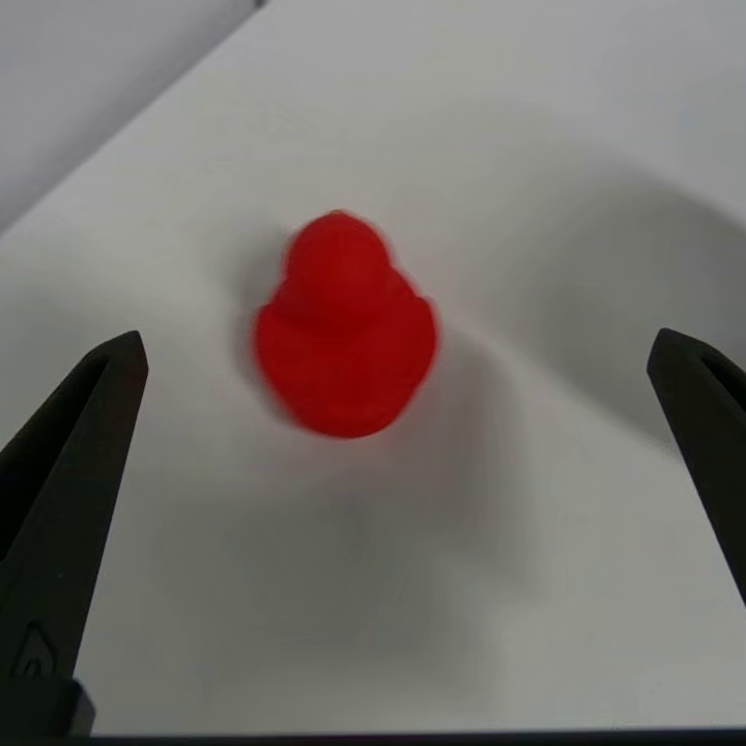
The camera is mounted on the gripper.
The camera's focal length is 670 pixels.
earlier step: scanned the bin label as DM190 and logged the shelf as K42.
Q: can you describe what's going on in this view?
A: a small red duck-like toy sits on a plain white surface, with soft shadows around it. two dark gripper fingers reach in from the left and right sides, open and not touching it.
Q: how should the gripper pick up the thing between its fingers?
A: close gently around its wider body
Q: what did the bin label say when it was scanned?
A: the bin label was scanned as DM190.
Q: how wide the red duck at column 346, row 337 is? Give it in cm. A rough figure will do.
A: 5 cm.
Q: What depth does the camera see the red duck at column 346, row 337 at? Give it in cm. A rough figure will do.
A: 17 cm.
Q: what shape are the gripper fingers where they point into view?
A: they're long and taper to narrow tips.
